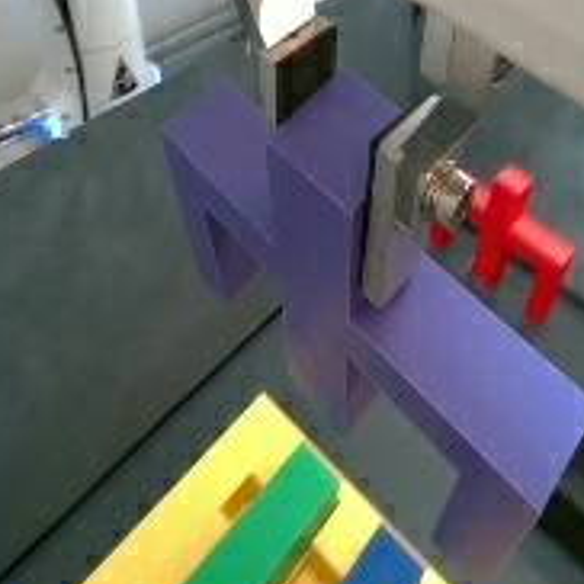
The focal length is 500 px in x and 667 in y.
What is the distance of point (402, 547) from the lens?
32.6 centimetres

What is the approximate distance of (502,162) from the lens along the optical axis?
62.7 centimetres

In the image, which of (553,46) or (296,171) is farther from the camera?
(296,171)

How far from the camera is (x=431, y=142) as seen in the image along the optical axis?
0.11 metres

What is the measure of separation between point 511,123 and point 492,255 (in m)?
0.15

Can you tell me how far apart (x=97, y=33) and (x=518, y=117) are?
494 millimetres

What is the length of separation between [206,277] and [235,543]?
0.16 meters

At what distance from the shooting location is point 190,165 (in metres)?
0.18

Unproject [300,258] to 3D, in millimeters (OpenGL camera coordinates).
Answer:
(3, 7, -151)

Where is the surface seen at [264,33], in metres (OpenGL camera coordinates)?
(-0.007, 0.048, -0.127)

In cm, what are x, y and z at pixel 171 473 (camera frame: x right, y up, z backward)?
(-10.7, -12.2, -44.5)

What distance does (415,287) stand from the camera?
151 mm

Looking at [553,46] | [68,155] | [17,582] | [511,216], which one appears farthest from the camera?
[511,216]

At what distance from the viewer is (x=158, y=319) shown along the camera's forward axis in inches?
18.59

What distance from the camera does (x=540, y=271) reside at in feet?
1.75

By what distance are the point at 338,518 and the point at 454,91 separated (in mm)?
305

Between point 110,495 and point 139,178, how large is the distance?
0.707 feet

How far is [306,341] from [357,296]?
0.122 feet

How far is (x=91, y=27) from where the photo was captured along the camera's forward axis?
1.784 feet

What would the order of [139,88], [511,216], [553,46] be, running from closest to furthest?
[553,46] → [511,216] → [139,88]

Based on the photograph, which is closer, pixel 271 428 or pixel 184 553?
pixel 184 553

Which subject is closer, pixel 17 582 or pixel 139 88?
pixel 17 582

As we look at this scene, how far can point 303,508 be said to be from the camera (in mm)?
341
